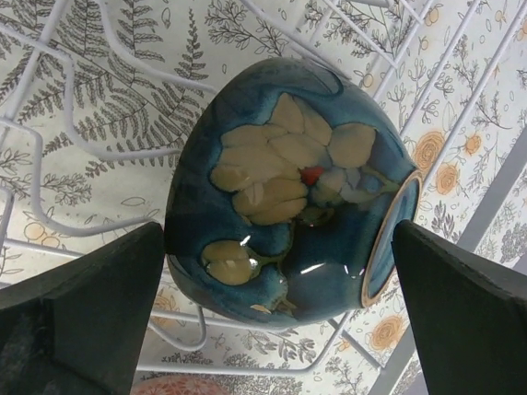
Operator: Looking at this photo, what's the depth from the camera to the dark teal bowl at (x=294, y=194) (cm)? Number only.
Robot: 13.0
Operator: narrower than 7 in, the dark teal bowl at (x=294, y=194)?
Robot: Yes.
